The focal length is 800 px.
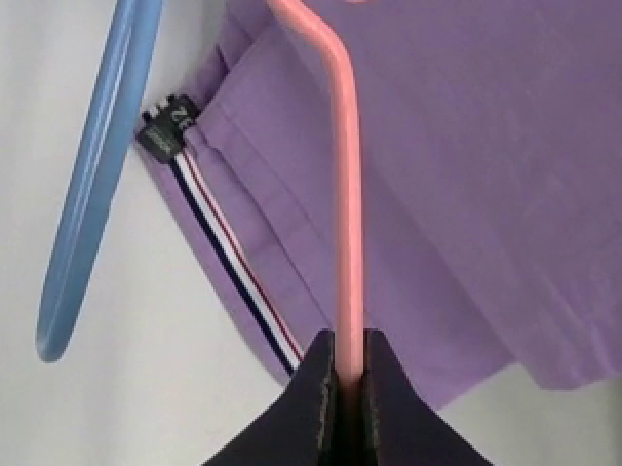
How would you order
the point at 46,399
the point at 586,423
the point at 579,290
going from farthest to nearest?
the point at 586,423, the point at 46,399, the point at 579,290

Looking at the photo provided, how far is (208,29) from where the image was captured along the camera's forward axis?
1.502 feet

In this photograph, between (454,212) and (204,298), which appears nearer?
(454,212)

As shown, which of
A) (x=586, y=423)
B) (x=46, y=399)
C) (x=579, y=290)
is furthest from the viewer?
(x=586, y=423)

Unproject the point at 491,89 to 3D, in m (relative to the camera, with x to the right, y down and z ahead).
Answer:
(0.064, -0.051, 0.283)

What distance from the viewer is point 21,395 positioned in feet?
1.21

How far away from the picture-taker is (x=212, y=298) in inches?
16.34

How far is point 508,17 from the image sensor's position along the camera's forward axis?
0.875 ft

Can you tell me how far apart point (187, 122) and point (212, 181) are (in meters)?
0.03

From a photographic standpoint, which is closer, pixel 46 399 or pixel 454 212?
pixel 454 212

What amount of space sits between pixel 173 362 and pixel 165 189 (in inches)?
3.48

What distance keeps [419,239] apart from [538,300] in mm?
57

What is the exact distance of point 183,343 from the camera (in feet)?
1.32

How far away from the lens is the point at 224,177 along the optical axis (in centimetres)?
41.6

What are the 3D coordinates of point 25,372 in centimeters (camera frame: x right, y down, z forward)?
(-13.0, 6.4, 37.2)

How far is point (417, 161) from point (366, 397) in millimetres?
223

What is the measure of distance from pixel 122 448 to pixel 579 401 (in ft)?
0.89

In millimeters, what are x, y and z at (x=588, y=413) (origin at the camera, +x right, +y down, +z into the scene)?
(170, 111, 479)

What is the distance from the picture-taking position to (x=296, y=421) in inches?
3.93

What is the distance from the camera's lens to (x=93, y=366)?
38.4cm

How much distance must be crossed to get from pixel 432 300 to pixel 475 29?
0.400 feet

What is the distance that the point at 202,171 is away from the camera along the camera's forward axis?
16.42 inches

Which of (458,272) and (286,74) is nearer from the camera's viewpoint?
(458,272)
